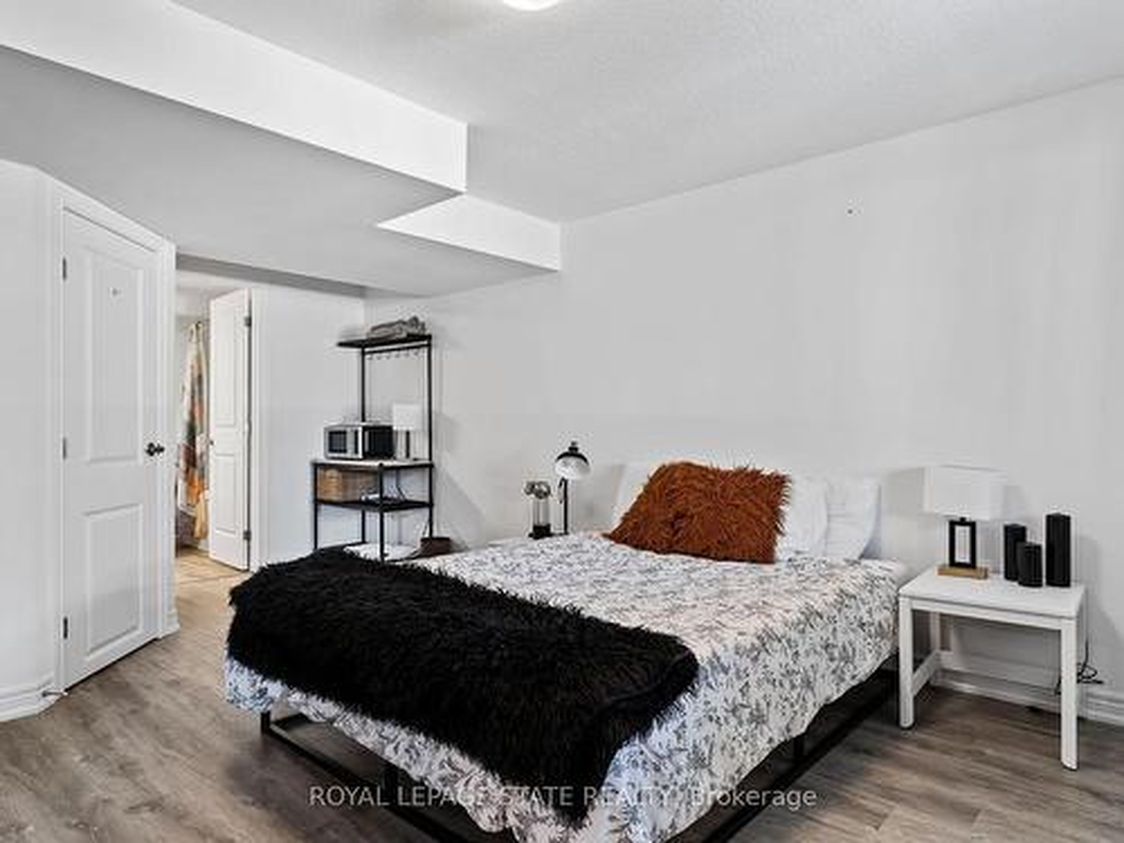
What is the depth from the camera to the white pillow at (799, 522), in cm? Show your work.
Opposite edges: (811, 478), (799, 556)
Actual size across the line of sight ≈ 35.2 cm
Size in pixels = √((811 - 799)² + (556 - 478)²) = 79 px
Focal length ≈ 700 px
Distance = focal length × actual size / size in pixels = 700 × 35.2 / 79 = 311.9 cm
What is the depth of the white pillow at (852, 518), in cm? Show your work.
Opposite edges: (855, 477), (850, 560)
Actual size across the line of sight ≈ 37.0 cm
Size in pixels = √((855 - 850)² + (560 - 477)²) = 83 px
Distance = focal length × actual size / size in pixels = 700 × 37.0 / 83 = 312.0 cm
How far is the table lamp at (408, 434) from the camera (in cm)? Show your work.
Opposite edges: (406, 403), (410, 459)
Actual size across the line of sight ≈ 41.6 cm
Size in pixels = √((410 - 406)² + (459 - 403)²) = 56 px
Distance = focal length × actual size / size in pixels = 700 × 41.6 / 56 = 520.0 cm
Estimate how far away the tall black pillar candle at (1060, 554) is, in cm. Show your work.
Opposite edges: (1059, 512), (1058, 587)
Actual size across the line of sight ≈ 27.6 cm
Size in pixels = √((1059 - 1058)² + (587 - 512)²) = 75 px
Distance = focal length × actual size / size in pixels = 700 × 27.6 / 75 = 257.6 cm
